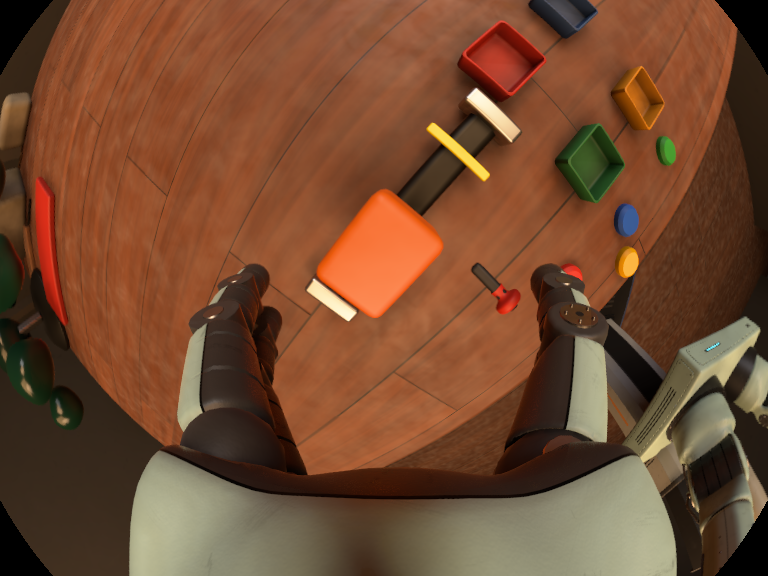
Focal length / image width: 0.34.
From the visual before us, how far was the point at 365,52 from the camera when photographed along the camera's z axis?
7.37 inches

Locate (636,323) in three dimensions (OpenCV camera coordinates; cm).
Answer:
(165.6, 23.3, 116.0)

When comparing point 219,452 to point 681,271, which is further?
point 681,271

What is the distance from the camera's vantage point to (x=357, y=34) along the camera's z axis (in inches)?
7.00

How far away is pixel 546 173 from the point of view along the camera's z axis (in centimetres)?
22.4

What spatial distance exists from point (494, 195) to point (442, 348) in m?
0.190

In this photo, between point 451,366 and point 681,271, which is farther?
point 681,271

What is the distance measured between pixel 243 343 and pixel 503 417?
73.28 inches

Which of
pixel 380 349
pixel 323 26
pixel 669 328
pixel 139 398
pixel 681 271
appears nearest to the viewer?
pixel 323 26

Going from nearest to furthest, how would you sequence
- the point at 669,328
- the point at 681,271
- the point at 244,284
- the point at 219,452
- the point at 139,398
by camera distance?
1. the point at 219,452
2. the point at 244,284
3. the point at 139,398
4. the point at 681,271
5. the point at 669,328

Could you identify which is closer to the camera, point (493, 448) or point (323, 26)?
point (323, 26)

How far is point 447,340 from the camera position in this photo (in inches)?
12.32

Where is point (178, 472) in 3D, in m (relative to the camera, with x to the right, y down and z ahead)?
(-0.032, 0.028, 0.025)

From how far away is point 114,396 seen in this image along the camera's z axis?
0.524 m

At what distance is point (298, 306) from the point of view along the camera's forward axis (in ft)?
1.005

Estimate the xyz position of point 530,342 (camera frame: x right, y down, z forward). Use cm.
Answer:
(19.4, 7.2, 30.9)

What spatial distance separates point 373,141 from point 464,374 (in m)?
0.304

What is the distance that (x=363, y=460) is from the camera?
444 mm

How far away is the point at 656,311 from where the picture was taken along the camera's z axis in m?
1.114

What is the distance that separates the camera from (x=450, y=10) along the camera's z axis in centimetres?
15.7

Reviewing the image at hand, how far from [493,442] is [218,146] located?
216.8 cm

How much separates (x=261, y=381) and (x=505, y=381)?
1.180ft

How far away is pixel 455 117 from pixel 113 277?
0.612 metres
